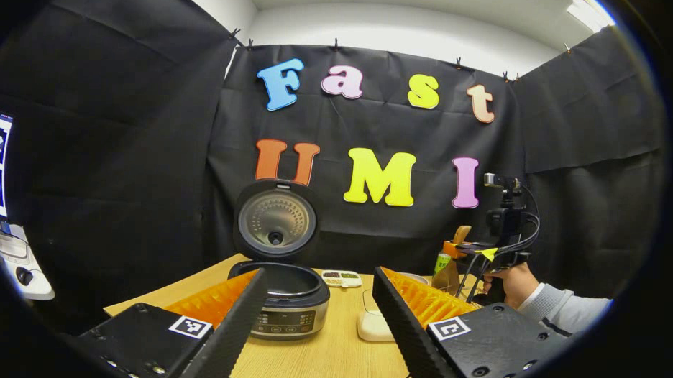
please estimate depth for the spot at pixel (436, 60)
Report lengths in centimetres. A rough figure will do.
The camera is 116 cm from the spot at pixel (436, 60).
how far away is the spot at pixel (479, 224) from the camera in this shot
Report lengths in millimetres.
Somewhere near 1097 mm.
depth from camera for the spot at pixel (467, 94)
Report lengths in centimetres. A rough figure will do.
Looks like 114 cm.
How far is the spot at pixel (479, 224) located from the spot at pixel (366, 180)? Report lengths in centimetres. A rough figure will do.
Looks like 71 cm.
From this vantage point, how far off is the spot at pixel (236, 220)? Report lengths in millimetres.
About 527 mm.
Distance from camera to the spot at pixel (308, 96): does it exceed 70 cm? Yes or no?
Yes.
